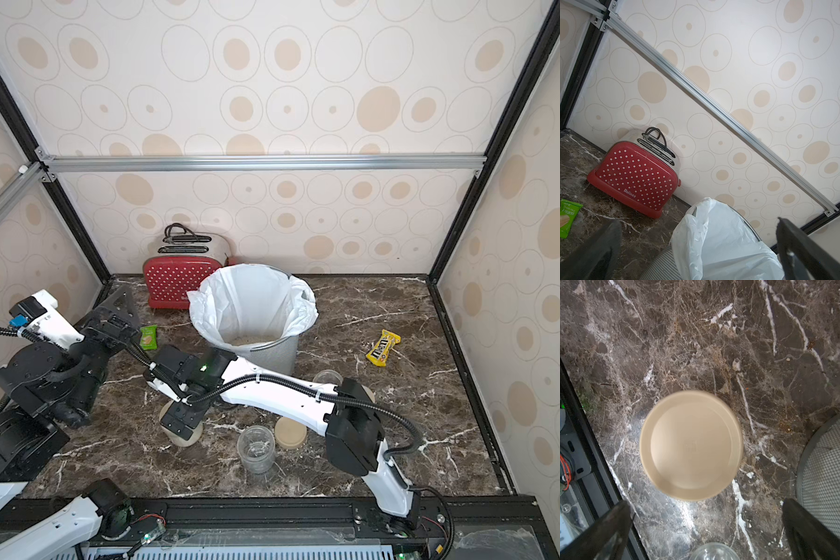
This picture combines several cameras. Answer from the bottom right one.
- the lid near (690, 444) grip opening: 7.9 cm.
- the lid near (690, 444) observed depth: 11.8 cm.
